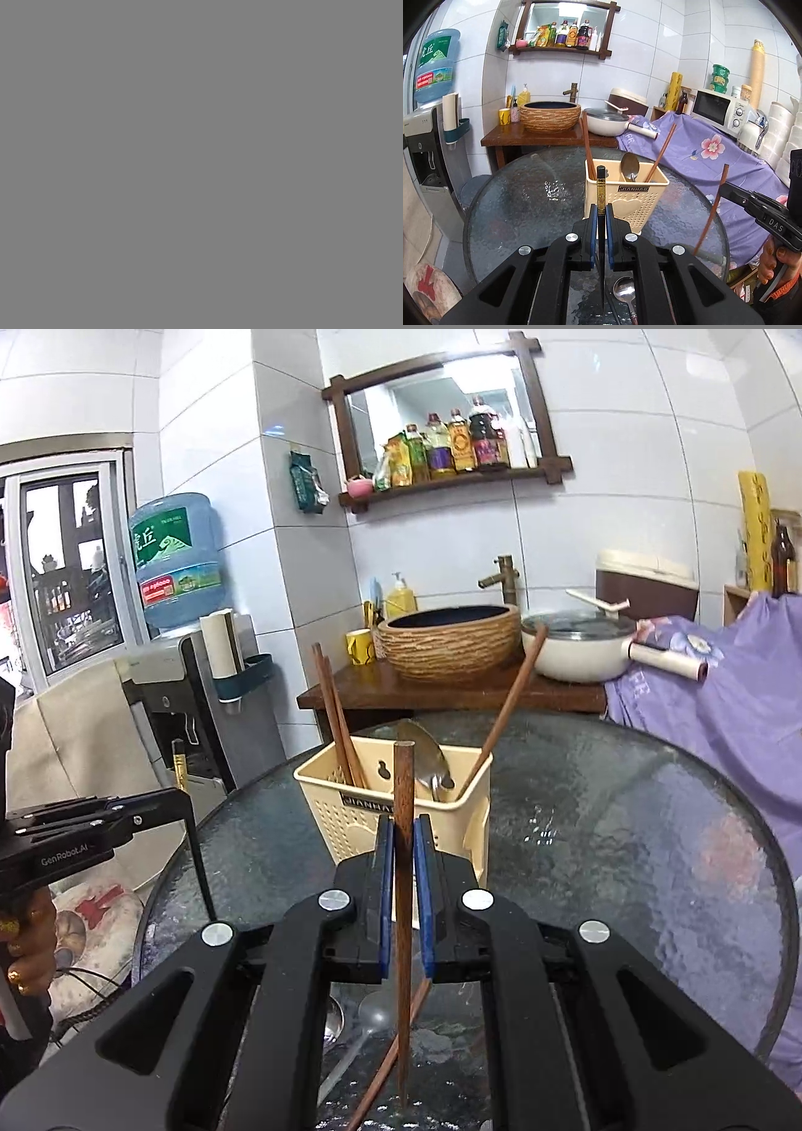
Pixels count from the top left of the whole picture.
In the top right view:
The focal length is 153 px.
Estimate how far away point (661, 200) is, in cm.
46.1
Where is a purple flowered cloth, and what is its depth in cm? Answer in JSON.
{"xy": [702, 150], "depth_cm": 78.6}
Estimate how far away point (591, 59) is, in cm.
97.3
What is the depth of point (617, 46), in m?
0.952
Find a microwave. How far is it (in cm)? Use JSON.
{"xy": [720, 112], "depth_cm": 73.5}
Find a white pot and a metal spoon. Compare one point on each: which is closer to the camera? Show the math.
White pot: at (607, 122), depth ≈ 81.8 cm
Metal spoon: at (629, 166), depth ≈ 29.4 cm
Compare the depths: 29.4 < 81.8
Closer to the camera: metal spoon
